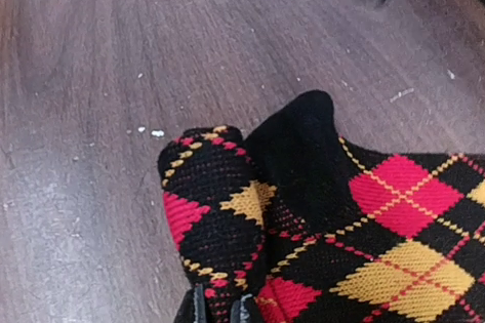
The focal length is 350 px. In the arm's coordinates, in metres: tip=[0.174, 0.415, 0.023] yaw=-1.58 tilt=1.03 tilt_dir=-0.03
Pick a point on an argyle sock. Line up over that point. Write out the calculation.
Argyle sock: pixel (356, 243)
Where the gripper would land: (220, 303)
Gap right in the picture ≈ 0.048 m
Gap up in the picture ≈ 0.017 m
Picture right, in the arm's axes = (cos(yaw), sin(yaw)) = (cos(-1.58), sin(-1.58)) = (-0.009, -1.000)
Picture up, in the arm's axes = (-sin(yaw), cos(yaw)) = (1.000, -0.009)
Move = gap right × picture right + gap up × picture up = 0.048 × (-0.009, -1.000) + 0.017 × (1.000, -0.009) = (0.017, -0.048) m
Goal = tip + move = (0.174, 0.415) + (0.017, -0.048) = (0.191, 0.367) m
Distance to move = √(0.017² + (-0.048)²) = 0.051 m
Already lined up (within 0.02 m)? 0.051 ≥ 0.02, so no
